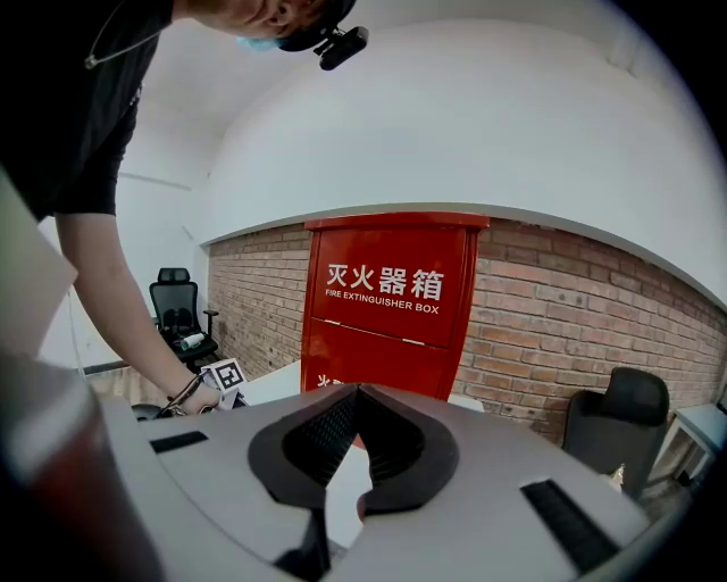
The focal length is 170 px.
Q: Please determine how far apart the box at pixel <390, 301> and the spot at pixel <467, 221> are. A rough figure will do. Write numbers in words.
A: Eighteen centimetres.
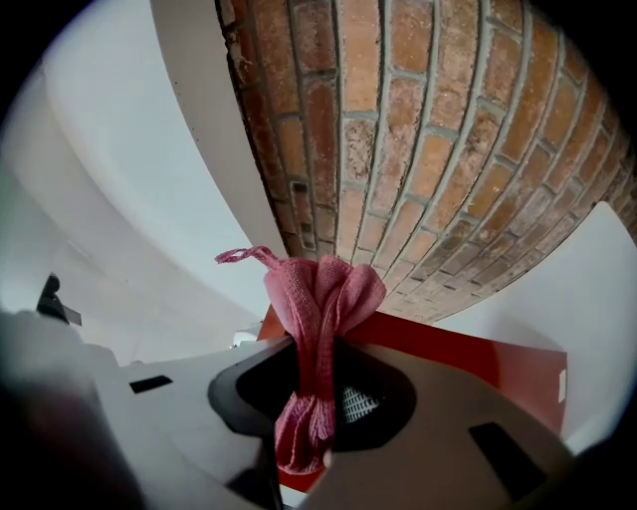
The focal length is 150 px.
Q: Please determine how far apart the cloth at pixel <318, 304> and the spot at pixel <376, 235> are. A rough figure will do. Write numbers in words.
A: Thirty centimetres.
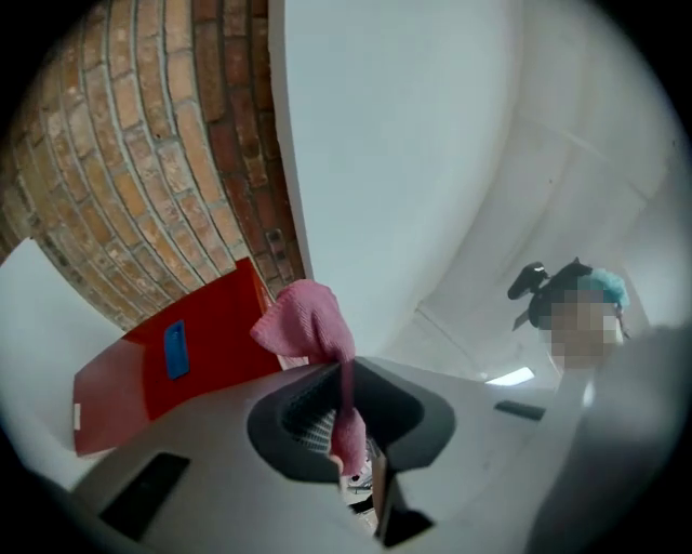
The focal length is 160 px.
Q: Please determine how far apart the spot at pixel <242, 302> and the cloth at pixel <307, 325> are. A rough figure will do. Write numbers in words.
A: Thirteen centimetres.
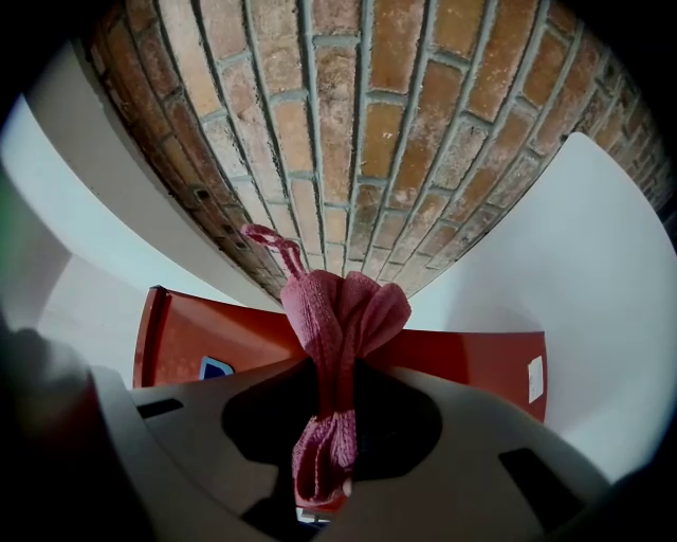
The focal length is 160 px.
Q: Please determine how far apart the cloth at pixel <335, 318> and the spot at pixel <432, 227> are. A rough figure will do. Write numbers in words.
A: Thirty-one centimetres.
